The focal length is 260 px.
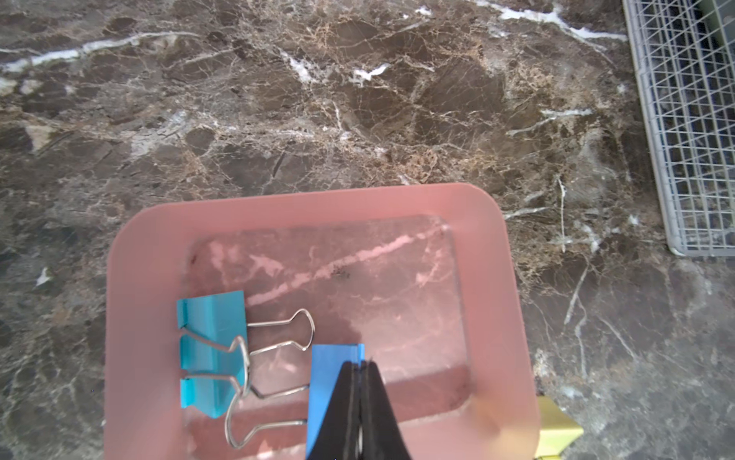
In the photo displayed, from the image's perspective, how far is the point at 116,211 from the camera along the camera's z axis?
14.7cm

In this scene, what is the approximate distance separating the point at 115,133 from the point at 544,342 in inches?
11.77

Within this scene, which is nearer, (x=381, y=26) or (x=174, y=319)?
(x=174, y=319)

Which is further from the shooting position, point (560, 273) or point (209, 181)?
point (560, 273)

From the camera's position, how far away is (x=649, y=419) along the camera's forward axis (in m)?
0.177

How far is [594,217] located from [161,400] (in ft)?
0.963

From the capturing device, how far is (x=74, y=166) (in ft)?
0.483

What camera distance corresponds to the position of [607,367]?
0.584 feet

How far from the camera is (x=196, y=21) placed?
17.2cm

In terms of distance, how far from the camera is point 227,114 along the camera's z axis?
0.541ft

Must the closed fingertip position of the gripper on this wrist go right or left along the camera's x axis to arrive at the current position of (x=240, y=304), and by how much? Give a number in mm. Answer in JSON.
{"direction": "left", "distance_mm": 65}

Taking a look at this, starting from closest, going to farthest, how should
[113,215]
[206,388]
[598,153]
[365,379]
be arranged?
[365,379], [206,388], [113,215], [598,153]

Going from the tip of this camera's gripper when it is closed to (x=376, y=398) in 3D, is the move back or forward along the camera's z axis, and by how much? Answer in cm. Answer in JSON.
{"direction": "back", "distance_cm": 2.1}

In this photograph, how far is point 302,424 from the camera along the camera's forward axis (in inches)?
5.60

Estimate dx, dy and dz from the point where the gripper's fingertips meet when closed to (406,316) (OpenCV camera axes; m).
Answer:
(0.030, 0.001, 0.066)

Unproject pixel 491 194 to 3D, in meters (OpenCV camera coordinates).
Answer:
(0.095, -0.023, 0.185)

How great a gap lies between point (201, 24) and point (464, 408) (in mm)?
287

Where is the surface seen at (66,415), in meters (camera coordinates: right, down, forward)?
(-0.148, 0.088, 0.130)

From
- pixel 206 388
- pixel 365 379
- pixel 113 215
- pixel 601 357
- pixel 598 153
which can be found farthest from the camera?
pixel 598 153

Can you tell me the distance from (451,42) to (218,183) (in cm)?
19.7

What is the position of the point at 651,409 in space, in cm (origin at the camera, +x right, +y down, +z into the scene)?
(20.3, 11.7, 17.8)

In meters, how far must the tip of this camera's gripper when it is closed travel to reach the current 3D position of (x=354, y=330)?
0.061

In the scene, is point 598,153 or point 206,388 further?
point 598,153

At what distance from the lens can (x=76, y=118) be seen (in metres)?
0.151

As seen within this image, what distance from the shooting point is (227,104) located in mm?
166

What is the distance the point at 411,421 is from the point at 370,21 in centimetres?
25.6

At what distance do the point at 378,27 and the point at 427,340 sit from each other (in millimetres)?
210
